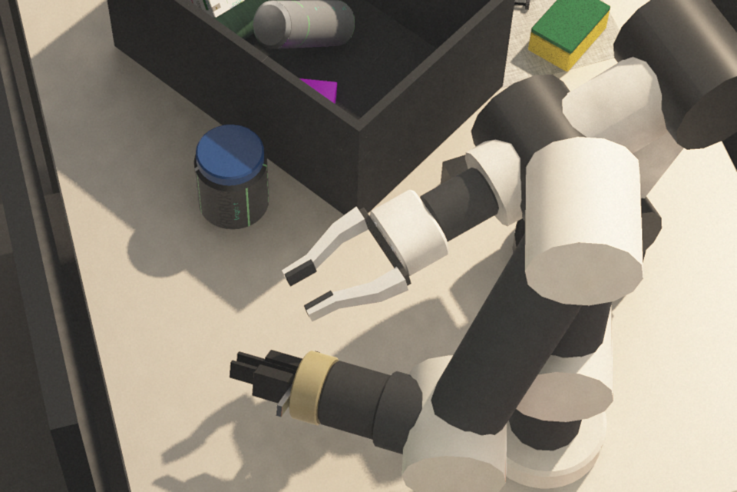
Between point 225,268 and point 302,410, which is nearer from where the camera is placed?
point 302,410

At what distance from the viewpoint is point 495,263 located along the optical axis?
185.7cm

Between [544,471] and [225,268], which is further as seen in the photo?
[225,268]

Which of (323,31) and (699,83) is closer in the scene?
(699,83)

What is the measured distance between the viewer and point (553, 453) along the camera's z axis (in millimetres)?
1694

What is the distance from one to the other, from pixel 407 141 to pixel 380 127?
87 millimetres

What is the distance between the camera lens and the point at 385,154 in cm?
182.9

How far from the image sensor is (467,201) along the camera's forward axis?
1647 mm

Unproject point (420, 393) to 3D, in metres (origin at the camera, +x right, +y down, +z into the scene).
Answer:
(0.048, 0.137, 1.590)

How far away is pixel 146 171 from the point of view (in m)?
1.91

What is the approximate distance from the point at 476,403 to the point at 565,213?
238mm

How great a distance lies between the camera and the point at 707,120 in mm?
1631

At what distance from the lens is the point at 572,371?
1531mm

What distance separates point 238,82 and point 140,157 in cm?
15.7

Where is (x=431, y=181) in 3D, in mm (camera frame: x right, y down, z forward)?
(70, -73, 1915)

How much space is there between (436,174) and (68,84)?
1.451ft

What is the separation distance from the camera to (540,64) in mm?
2009
